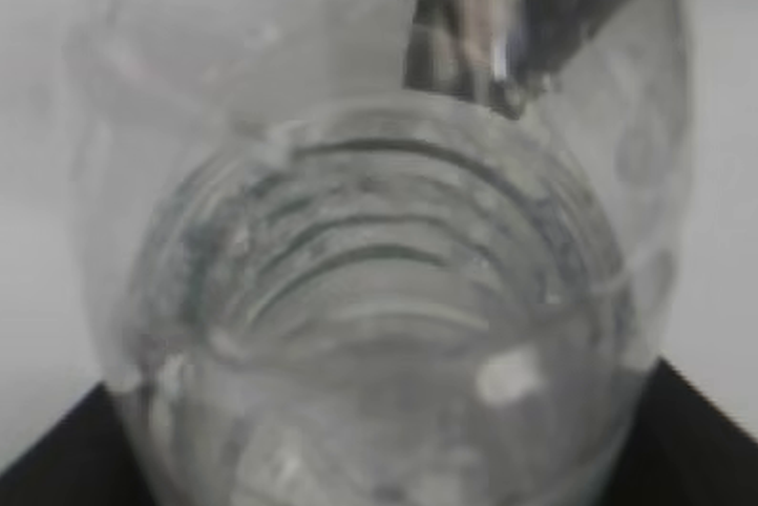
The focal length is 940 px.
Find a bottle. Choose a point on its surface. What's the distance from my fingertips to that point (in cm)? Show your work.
Where the fingertips would meet: at (388, 397), depth ≈ 12.0 cm
Bottle: at (377, 50), depth ≈ 27.0 cm
Forward = object depth - fingertip depth = 27.0 - 12.0 = 15.0 cm
Right of the fingertips ≈ 0.0 cm
Down from the fingertips ≈ -5.5 cm
Total distance = √(forward² + right² + down²) = √(15.0² + 0.0² + (-5.5)²) = 16.0 cm
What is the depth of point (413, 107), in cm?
24.7
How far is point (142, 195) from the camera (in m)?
0.227
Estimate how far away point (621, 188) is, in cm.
22.5
